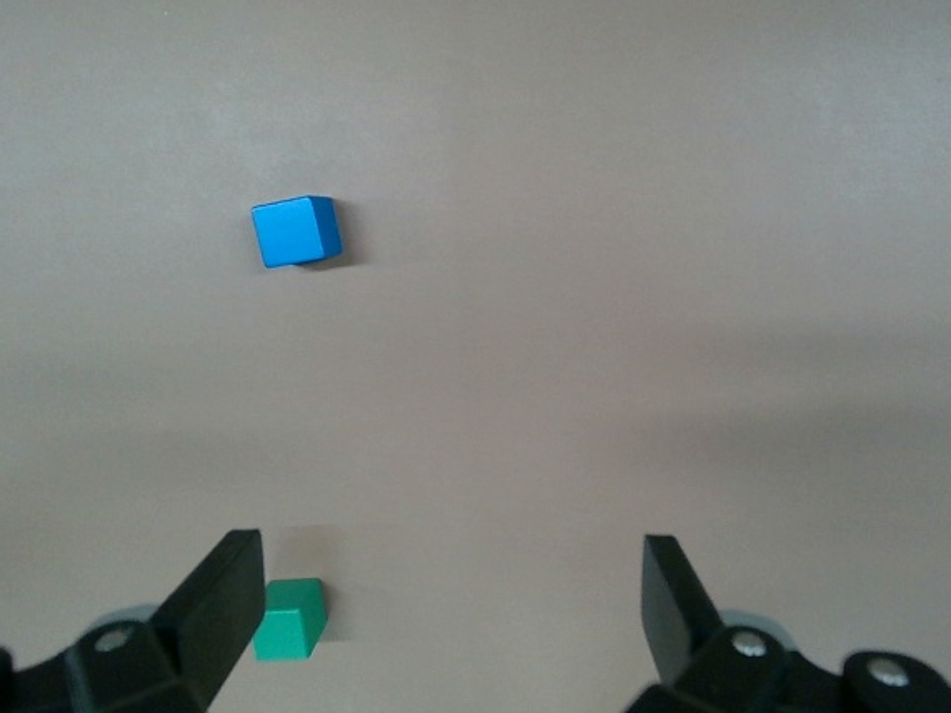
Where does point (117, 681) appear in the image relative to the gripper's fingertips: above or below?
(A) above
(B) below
(B) below
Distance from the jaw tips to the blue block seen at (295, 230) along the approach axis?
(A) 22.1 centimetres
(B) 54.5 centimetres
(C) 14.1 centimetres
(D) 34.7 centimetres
(D) 34.7 centimetres
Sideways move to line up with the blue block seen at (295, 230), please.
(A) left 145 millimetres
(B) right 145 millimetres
(A) left 145 millimetres
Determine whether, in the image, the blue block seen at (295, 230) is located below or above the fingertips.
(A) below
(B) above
(B) above
